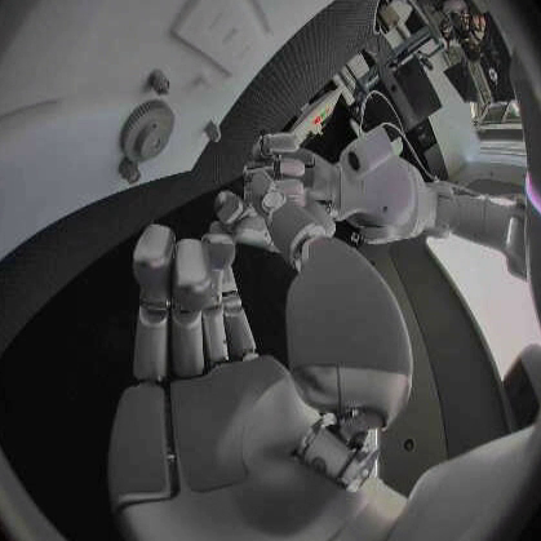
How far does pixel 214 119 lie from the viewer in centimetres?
21.6

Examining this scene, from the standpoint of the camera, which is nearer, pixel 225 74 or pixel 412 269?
pixel 225 74

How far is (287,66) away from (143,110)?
26.3 cm

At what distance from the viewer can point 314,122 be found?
1.215m

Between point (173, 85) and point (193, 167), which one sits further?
point (193, 167)

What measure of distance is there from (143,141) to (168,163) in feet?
0.337

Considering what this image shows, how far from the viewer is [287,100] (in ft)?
1.182

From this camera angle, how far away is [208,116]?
7.78 inches

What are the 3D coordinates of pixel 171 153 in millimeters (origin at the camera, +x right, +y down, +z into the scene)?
(-137, -130, 194)

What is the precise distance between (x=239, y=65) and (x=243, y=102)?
99 mm

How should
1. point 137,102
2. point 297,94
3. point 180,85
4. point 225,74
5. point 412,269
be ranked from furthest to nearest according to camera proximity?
1. point 412,269
2. point 297,94
3. point 225,74
4. point 180,85
5. point 137,102

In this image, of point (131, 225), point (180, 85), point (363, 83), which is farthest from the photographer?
point (363, 83)

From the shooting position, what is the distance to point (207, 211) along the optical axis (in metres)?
0.923

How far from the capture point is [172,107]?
13.2cm

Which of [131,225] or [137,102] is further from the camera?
[131,225]

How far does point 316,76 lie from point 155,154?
45.0 centimetres

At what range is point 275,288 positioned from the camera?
1205 millimetres

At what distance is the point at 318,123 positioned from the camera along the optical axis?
135.3 cm

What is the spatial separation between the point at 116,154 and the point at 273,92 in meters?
0.305

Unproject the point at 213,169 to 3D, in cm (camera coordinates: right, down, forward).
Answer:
(-13.9, -20.0, 38.6)

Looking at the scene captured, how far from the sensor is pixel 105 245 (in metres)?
0.203

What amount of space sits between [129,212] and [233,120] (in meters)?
0.222

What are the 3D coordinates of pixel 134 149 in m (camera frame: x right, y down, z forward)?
(-0.130, -0.093, 0.119)
